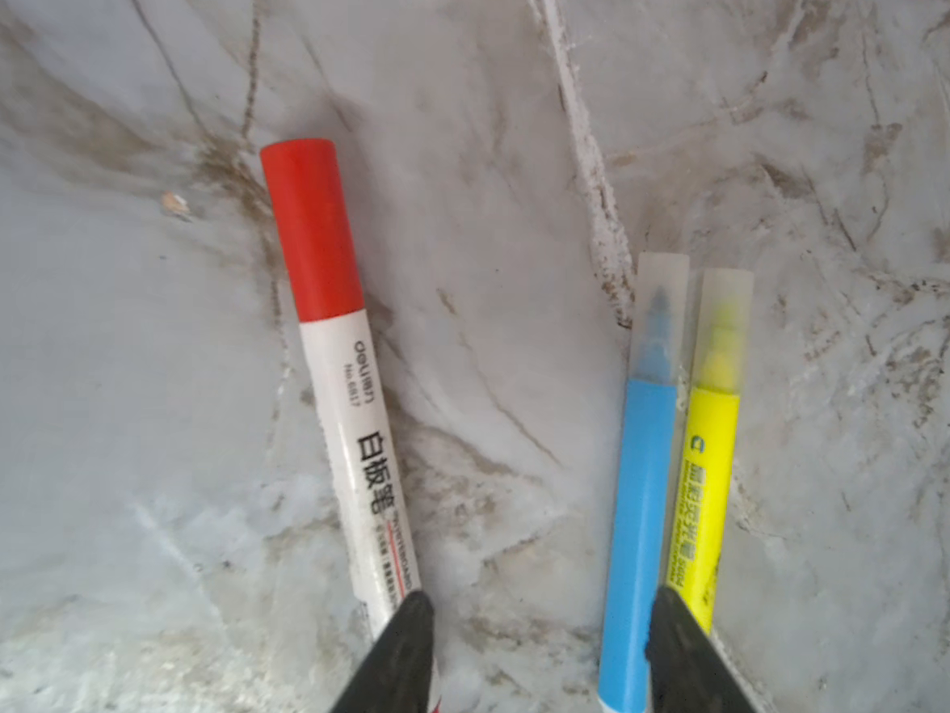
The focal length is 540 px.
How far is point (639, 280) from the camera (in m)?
0.162
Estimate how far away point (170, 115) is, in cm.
12.6
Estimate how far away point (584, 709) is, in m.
0.171
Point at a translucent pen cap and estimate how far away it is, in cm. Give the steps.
Location: (664, 267)
Endpoints: (653, 382), (663, 253)
Span in pixels = √((663 − 653)² + (382 − 253)²) = 129 px
Real span ≈ 3.5 cm
Distance = focal length × real span ÷ span in pixels = 540 × 3.5 ÷ 129 = 14.7 cm
